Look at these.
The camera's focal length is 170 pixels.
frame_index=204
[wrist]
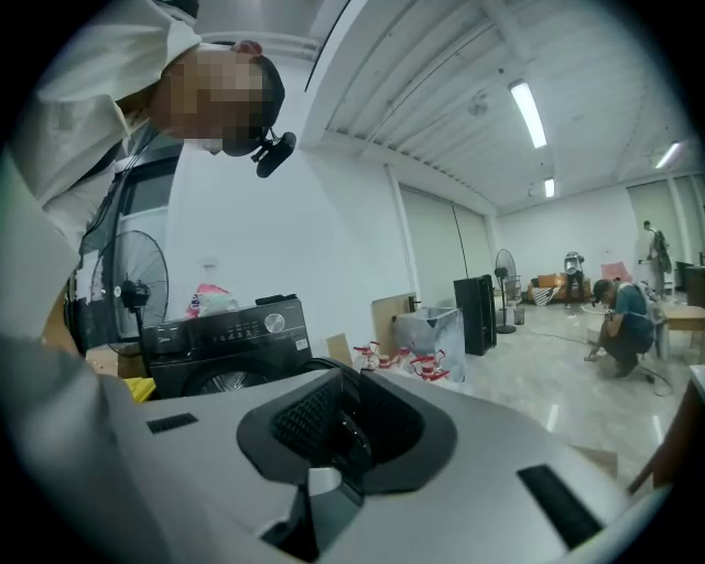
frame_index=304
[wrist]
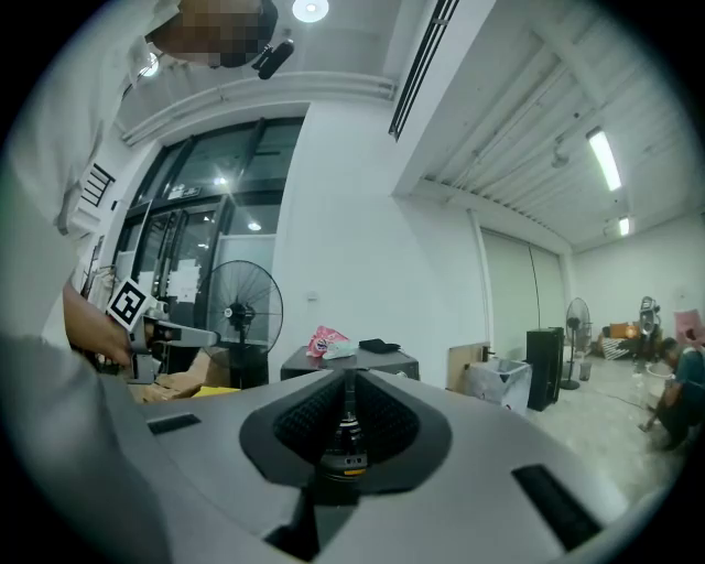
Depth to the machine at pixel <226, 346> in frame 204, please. In camera coordinates, the machine at pixel <226, 346> in frame 204 has a depth of 0.44 meters.
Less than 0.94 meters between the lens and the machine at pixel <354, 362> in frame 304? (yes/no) Yes
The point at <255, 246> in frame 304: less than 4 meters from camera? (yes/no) Yes
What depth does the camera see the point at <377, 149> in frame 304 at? The point at <377, 149> in frame 304 sits 1.93 meters from the camera.
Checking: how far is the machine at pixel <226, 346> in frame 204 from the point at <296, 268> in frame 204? The distance separating the machine at pixel <226, 346> in frame 204 and the point at <296, 268> in frame 204 is roughly 0.99 meters.
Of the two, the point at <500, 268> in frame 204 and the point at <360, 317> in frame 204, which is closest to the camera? Comparing the point at <500, 268> in frame 204 and the point at <360, 317> in frame 204, the smaller distance from the camera belongs to the point at <360, 317> in frame 204.
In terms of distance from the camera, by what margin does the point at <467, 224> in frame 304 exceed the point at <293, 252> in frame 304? The front-to-back separation from the point at <293, 252> in frame 304 back to the point at <467, 224> in frame 304 is 0.41 meters.
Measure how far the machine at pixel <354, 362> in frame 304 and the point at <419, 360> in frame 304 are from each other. The direct distance between the machine at pixel <354, 362> in frame 304 and the point at <419, 360> in frame 304 works out to 1.08 meters.
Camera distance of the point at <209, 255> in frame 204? Relative to the camera, the point at <209, 255> in frame 204 sits at a depth of 1.05 meters.
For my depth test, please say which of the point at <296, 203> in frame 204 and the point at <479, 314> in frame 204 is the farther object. From the camera's viewpoint, the farther of the point at <296, 203> in frame 204 and the point at <479, 314> in frame 204 is the point at <479, 314> in frame 204.
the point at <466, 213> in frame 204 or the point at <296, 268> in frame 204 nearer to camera Looking at the point at <466, 213> in frame 204 and the point at <296, 268> in frame 204, what sits nearer the lens is the point at <296, 268> in frame 204.
